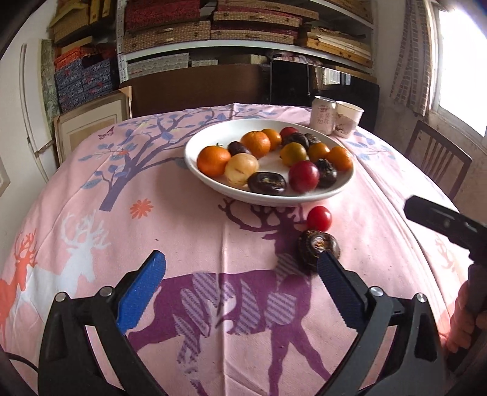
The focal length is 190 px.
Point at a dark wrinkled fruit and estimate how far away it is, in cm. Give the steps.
Position in the image: (268, 183)
Edge pixels: (247, 181), (286, 185)
Apparent span = √((286 - 247)² + (185 - 181)²) = 39 px
True span ≈ 4.4 cm
Distance from the camera = focal length × true span / apparent span = 190 × 4.4 / 39 = 21.4 cm
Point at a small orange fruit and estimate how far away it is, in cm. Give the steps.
Position in the image: (256, 140)
Edge pixels: (247, 132), (267, 153)
Apparent span = √((267 - 247)² + (153 - 132)²) = 29 px
True span ≈ 4.2 cm
Distance from the camera = focal length × true span / apparent span = 190 × 4.2 / 29 = 27.5 cm
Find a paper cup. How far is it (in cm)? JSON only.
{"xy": [349, 114], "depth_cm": 35.9}
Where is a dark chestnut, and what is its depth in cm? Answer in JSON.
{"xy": [236, 147], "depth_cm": 23.7}
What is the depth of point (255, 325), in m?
0.120
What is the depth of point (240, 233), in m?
0.188
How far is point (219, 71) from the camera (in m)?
0.919
